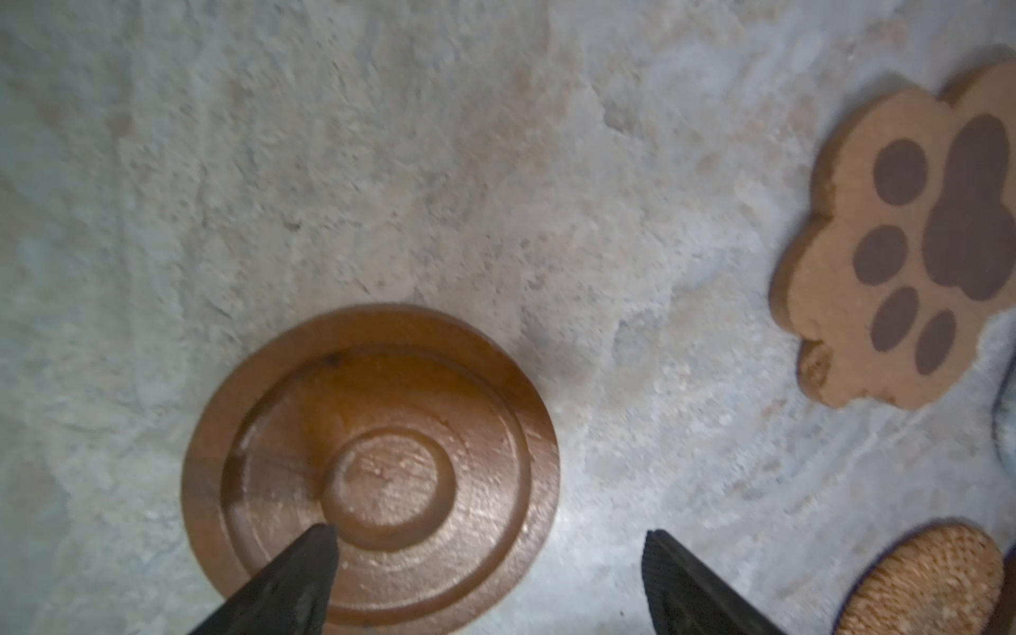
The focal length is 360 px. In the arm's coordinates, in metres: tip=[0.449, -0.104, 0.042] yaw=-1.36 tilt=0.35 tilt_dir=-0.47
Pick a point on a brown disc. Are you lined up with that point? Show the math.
Brown disc: at (379, 426)
Where the gripper would land: (478, 477)
Gap right in the picture: about -0.030 m
Gap up in the picture: about 0.021 m
Picture right, in the arm's axes = (cos(yaw), sin(yaw)) = (cos(-1.36), sin(-1.36)) = (0.209, -0.978)
Picture up, in the arm's axes = (-sin(yaw), cos(yaw)) = (0.978, 0.209)
Move = gap right * picture right + gap up * picture up = -0.030 * (0.209, -0.978) + 0.021 * (0.978, 0.209) = (0.014, 0.034) m
Target = tip + move = (0.449, -0.104) + (0.014, 0.034) = (0.463, -0.070) m
Distance to move = sqrt(0.014^2 + 0.034^2) = 0.037 m
Lined up (within 0.02 m)? 0.037 >= 0.02, so no
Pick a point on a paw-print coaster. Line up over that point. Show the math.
Paw-print coaster: at (894, 279)
Where the gripper would land: (478, 477)
Gap right in the picture: about 0.154 m
Gap up in the picture: about 0.060 m
Picture right, in the arm's axes = (cos(yaw), sin(yaw)) = (cos(-1.36), sin(-1.36)) = (0.209, -0.978)
Picture up, in the arm's axes = (-sin(yaw), cos(yaw)) = (0.978, 0.209)
Move = gap right * picture right + gap up * picture up = 0.154 * (0.209, -0.978) + 0.060 * (0.978, 0.209) = (0.091, -0.138) m
Target = tip + move = (0.449, -0.104) + (0.091, -0.138) = (0.540, -0.242) m
Distance to move = sqrt(0.091^2 + (-0.138)^2) = 0.165 m
Lined up before moving (within 0.02 m)? 0.165 >= 0.02, so no
